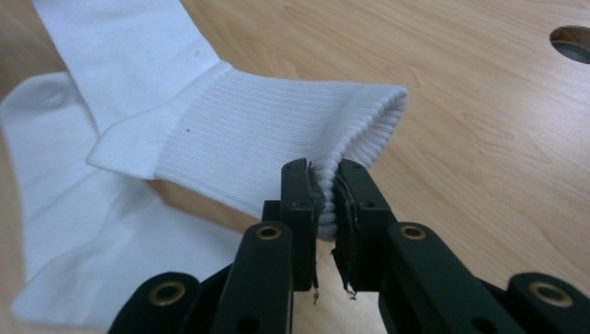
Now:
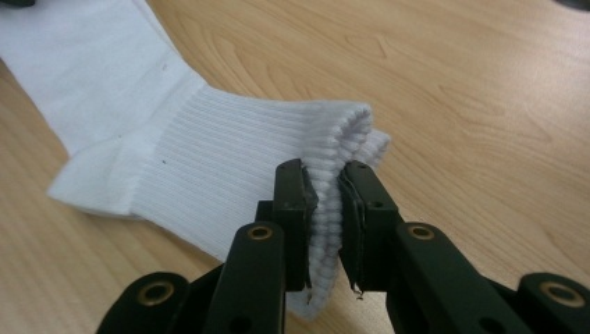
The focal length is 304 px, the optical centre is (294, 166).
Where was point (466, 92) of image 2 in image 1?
[484, 119]
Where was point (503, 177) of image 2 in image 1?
[510, 187]
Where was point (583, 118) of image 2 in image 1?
[577, 147]
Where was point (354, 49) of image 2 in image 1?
[394, 78]
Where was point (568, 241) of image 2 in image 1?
[559, 238]
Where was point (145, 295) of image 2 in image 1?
on the gripper
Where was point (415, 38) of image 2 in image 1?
[444, 73]
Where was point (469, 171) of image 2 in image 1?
[484, 180]
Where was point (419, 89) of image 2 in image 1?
[446, 114]
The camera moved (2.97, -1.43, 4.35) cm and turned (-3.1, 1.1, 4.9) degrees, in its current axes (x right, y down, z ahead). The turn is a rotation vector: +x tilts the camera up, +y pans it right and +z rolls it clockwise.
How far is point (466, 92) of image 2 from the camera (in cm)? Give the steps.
Same point in image 1: (484, 119)
Lens distortion: small
Without the rotation = (484, 119) rotated by (3.1, -1.1, -4.9) degrees = (473, 87)
Shift in x = 473 - 466 = 7 px, too small to triangulate
Depth by eye ≈ 17.5 cm
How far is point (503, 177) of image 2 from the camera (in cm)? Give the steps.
Same point in image 1: (510, 187)
Lens distortion: small
Without the rotation = (510, 187) rotated by (3.1, -1.1, -4.9) degrees = (501, 152)
Shift in y = 152 - 177 = -25 px
Pixels from centre = 152 - 166 = -14 px
Depth = (focal length * move down - pixels from centre * move ahead) / shift = (304 * (-1.43) - (-14) * 4.35) / (-25) = (-434.72 - (-60.9)) / (-25) = -373.82 / (-25) = 15.0 cm
